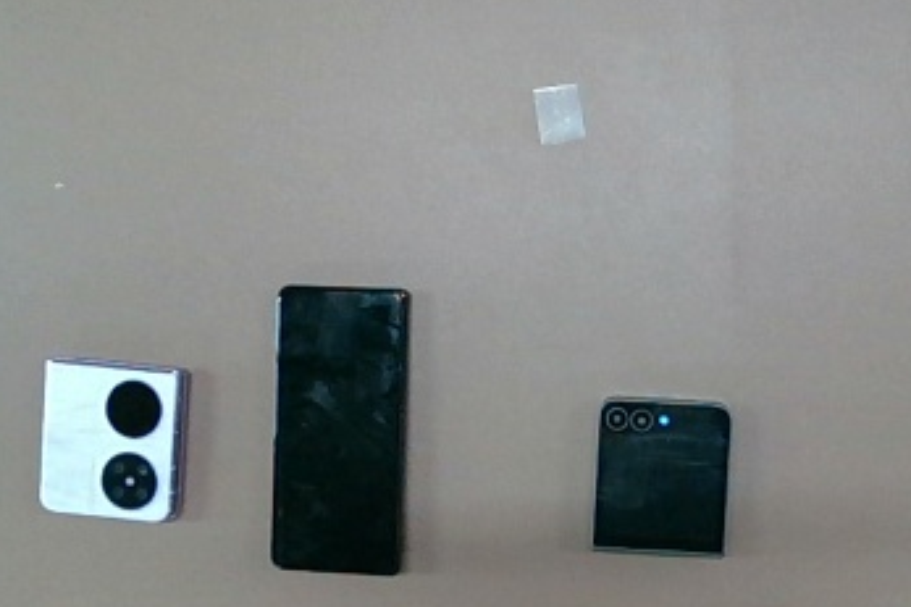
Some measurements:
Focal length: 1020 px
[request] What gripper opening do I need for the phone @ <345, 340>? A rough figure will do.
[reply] Approximately 0.07 m
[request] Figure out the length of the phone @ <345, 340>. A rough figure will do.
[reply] Approximately 0.16 m
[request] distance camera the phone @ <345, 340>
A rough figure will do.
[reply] Approximately 0.55 m
